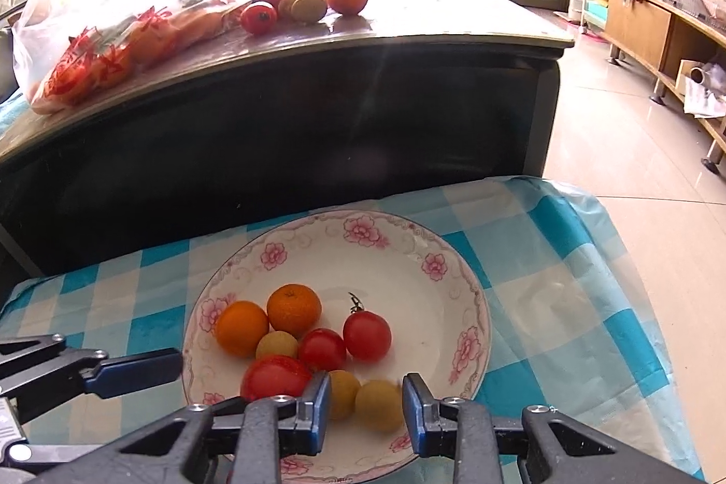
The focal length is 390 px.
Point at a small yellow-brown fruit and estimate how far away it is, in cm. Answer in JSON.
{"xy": [377, 400], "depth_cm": 19.1}
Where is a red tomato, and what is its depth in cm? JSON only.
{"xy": [323, 351], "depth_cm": 21.3}
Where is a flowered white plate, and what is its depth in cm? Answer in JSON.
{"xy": [400, 269], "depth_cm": 25.8}
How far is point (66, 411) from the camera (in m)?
0.23
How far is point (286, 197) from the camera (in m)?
0.31
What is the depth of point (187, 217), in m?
0.31
